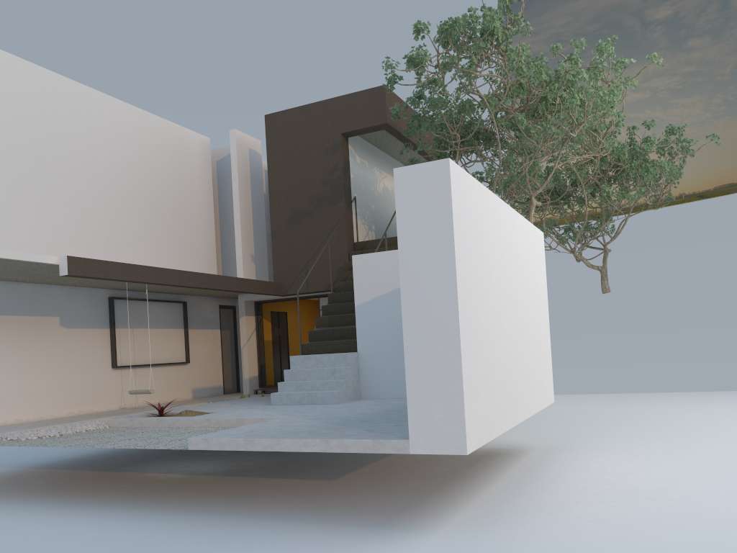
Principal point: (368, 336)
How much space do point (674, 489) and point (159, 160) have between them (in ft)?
36.3

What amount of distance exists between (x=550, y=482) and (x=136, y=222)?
30.2ft

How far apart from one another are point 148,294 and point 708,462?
9888 millimetres

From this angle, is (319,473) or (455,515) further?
(319,473)

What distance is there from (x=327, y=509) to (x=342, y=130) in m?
8.47

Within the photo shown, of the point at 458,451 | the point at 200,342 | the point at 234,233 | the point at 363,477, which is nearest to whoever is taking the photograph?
the point at 458,451

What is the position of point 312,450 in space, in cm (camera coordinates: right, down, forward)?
(-50, 100, 561)

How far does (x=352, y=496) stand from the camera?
6612 millimetres

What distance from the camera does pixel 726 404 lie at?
42.1ft

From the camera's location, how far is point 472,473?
7.44 metres

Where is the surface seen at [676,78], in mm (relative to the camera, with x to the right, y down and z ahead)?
(9633, -8047, 19848)

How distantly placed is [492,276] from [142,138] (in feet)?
30.0

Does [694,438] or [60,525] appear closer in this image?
[60,525]

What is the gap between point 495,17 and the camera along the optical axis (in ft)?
26.5

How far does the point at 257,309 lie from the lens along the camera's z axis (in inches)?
557

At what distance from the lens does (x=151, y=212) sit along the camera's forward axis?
41.3ft

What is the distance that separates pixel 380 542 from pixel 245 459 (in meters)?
4.80

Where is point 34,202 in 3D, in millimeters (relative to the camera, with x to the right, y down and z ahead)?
(-5376, -2157, 10241)

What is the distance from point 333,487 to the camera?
7.12 m

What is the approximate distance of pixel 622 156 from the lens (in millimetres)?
14469

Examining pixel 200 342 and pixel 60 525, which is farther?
pixel 200 342

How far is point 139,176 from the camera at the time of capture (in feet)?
40.5

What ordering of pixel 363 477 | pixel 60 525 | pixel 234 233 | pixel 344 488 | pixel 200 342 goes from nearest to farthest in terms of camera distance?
pixel 60 525 < pixel 344 488 < pixel 363 477 < pixel 200 342 < pixel 234 233
